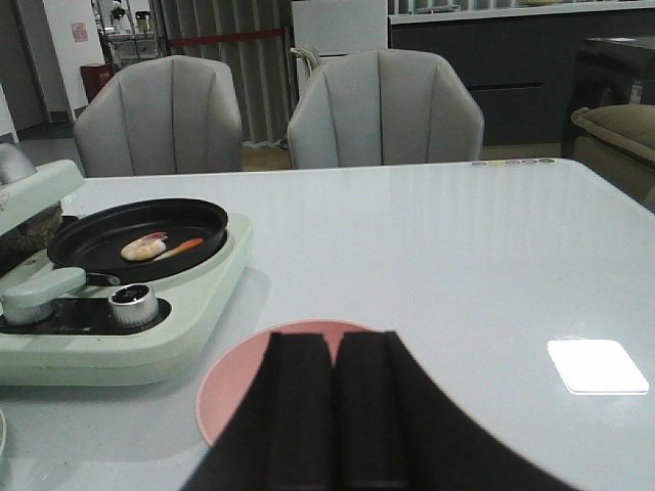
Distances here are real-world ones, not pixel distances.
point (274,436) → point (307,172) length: 33.8 inches.
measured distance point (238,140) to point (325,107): 10.0 inches.
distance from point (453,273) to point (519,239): 4.7 inches.
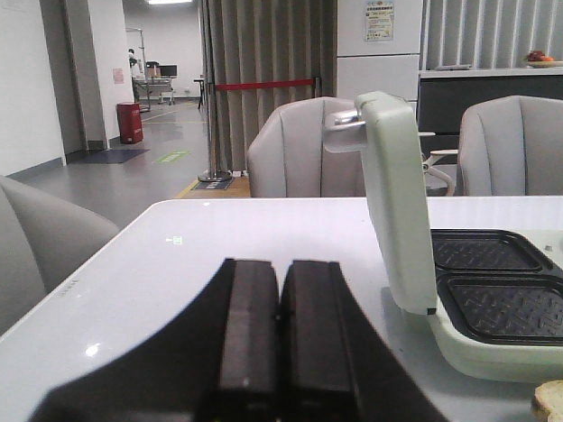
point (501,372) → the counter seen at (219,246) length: 17.8 inches.
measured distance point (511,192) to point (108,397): 57.3 inches.
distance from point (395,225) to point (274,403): 10.6 inches.
